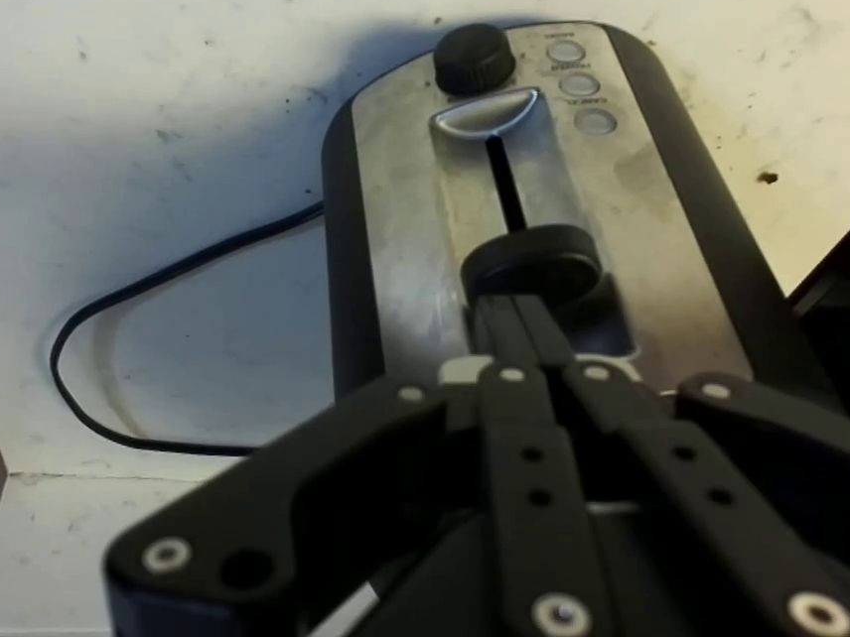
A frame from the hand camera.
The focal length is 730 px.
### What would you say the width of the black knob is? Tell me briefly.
0.027 m, roughly.

